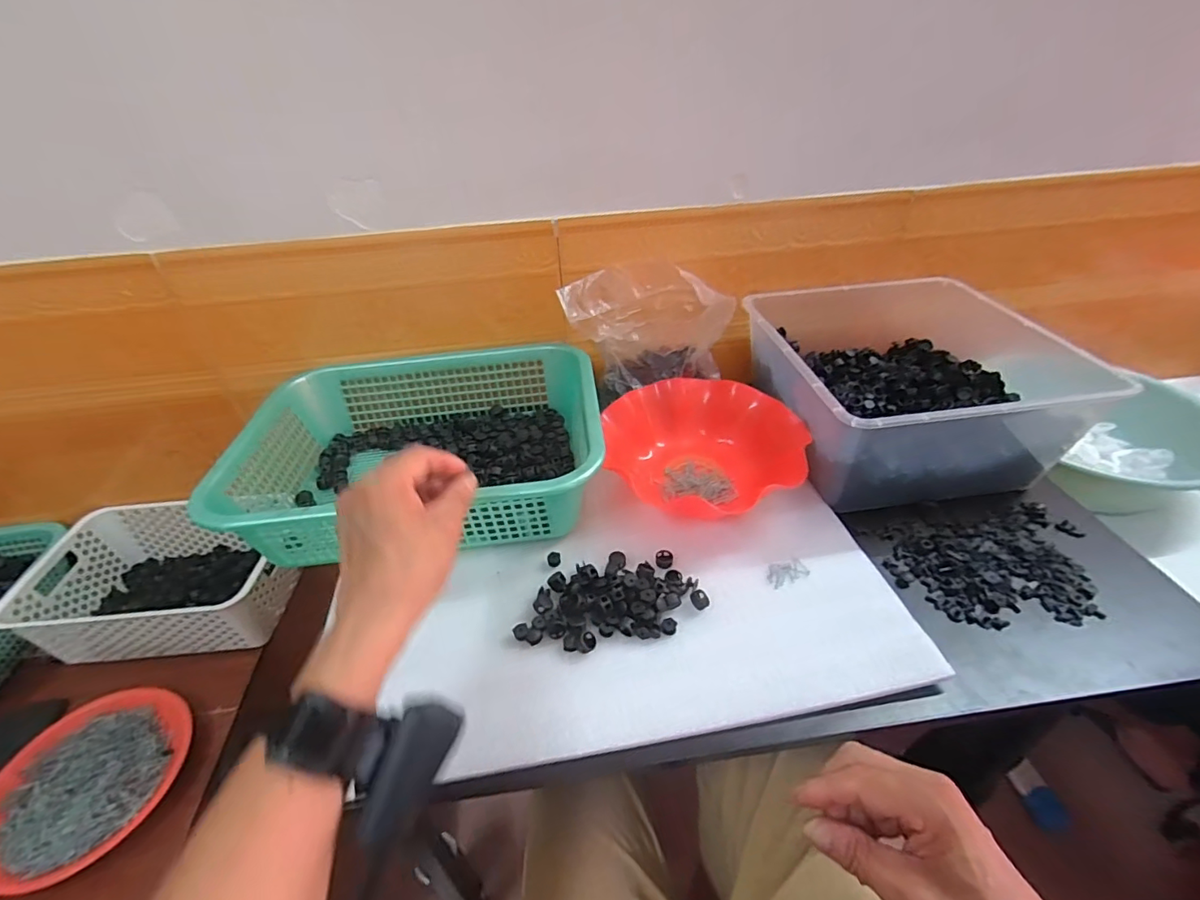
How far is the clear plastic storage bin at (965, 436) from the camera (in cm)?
64.3
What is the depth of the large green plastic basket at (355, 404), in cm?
61.2
